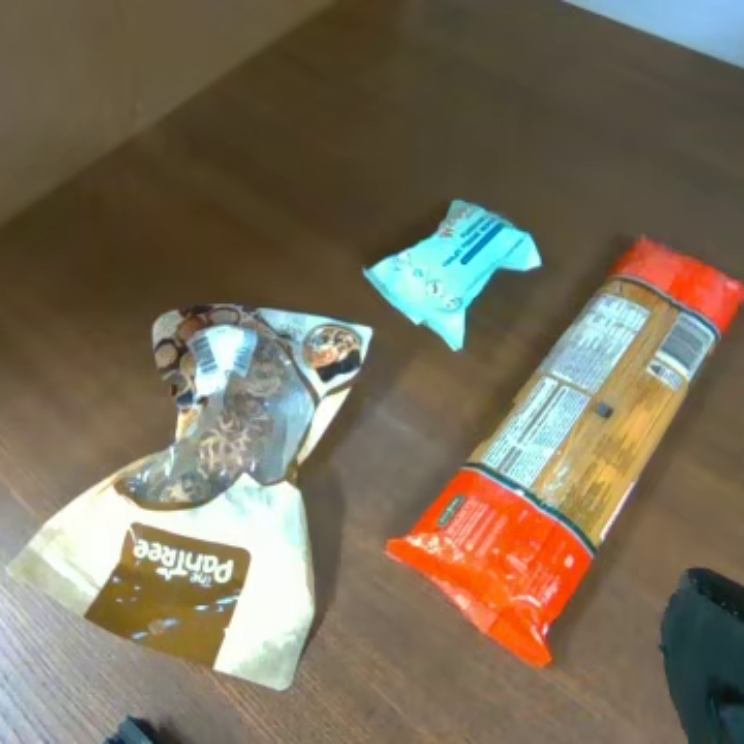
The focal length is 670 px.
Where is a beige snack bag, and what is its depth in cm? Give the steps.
Pixel: (168, 556)
Opposite edges: (143, 644), (258, 310)
Size in pixels = √((258 - 143)² + (644 - 310)²) = 353 px
Physical size ≈ 20.0 cm
Distance = focal length · physical size / size in pixels = 670 · 20.0 / 353 = 38.0 cm
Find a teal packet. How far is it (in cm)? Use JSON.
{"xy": [430, 280], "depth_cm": 43.9}
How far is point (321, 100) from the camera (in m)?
0.61
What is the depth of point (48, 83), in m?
0.50
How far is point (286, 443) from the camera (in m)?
0.40
